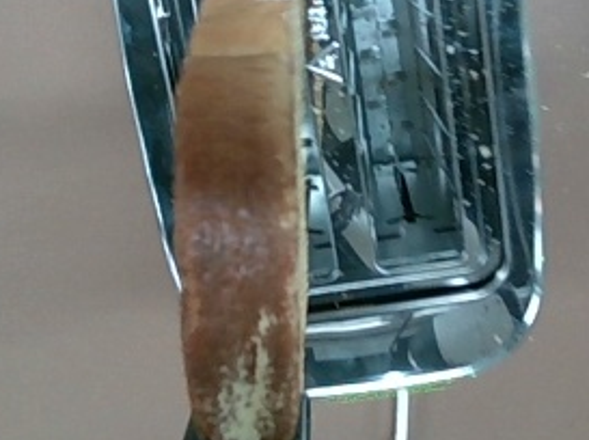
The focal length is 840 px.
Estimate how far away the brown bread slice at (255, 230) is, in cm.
12.1
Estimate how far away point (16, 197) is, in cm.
52.2
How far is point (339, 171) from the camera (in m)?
0.328
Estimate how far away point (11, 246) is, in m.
0.530
